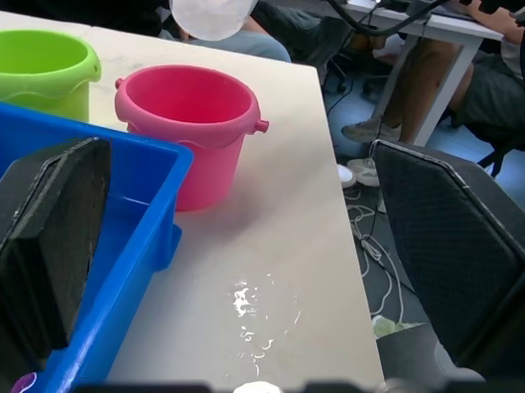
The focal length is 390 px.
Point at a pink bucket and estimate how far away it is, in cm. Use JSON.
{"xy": [199, 108], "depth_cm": 36.9}
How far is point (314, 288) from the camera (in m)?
0.29
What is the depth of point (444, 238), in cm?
7.1
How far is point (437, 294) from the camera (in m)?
0.07
